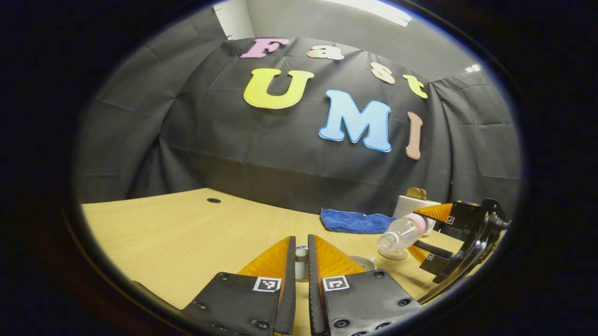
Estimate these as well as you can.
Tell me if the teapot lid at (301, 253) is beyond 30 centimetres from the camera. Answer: No.
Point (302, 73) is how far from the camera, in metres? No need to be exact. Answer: I'd say 0.70 metres.
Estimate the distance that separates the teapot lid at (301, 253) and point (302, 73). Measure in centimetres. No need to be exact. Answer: 96 centimetres or so.
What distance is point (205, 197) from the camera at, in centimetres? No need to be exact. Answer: It's about 54 centimetres away.
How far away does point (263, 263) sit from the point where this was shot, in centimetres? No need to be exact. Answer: It's roughly 9 centimetres from the lens.
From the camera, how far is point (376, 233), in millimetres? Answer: It's about 467 millimetres away.
